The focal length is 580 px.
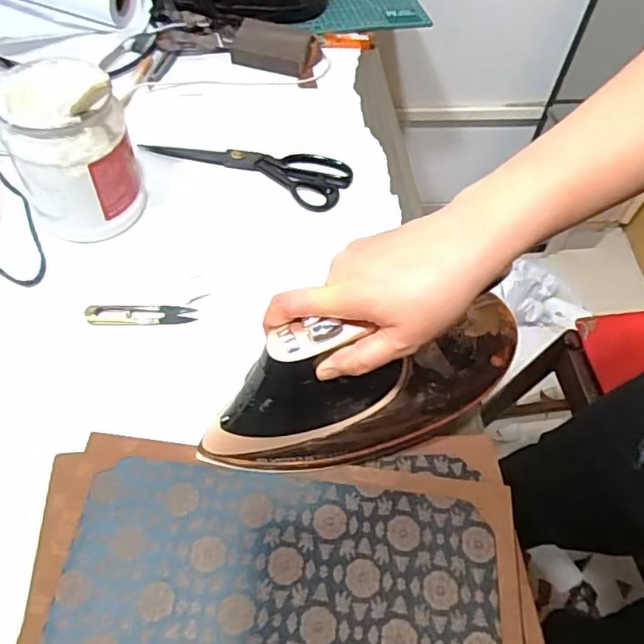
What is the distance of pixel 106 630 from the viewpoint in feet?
1.244

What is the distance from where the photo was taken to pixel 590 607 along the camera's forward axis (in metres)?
1.116

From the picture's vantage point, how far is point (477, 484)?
449 mm

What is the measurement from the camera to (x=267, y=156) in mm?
687

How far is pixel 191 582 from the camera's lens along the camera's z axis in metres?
0.398

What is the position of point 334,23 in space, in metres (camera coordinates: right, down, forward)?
(0.019, -0.453, 0.869)

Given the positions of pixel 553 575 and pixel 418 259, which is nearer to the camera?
pixel 418 259

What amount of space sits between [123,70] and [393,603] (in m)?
0.735

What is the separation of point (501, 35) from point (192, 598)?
47.79 inches

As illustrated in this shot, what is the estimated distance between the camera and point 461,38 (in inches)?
46.81

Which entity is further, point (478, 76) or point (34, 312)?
point (478, 76)

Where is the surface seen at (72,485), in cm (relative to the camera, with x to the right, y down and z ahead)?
(-18.6, 12.2, 43.2)

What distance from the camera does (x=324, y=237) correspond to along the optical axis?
0.626 m

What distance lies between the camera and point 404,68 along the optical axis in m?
1.229

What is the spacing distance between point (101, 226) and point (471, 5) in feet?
2.976

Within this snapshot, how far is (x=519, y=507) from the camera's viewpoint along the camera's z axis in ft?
2.542

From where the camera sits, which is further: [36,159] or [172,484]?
[36,159]

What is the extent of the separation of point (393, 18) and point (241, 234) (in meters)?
0.504

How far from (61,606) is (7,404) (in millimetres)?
219

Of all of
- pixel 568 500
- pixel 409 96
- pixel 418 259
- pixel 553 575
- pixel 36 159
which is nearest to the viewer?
pixel 418 259

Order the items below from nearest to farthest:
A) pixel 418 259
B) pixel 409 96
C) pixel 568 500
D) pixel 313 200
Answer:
pixel 418 259, pixel 313 200, pixel 568 500, pixel 409 96

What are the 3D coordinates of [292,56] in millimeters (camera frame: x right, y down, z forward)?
(-41, -369, 797)

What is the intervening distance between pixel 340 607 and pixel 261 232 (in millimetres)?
381
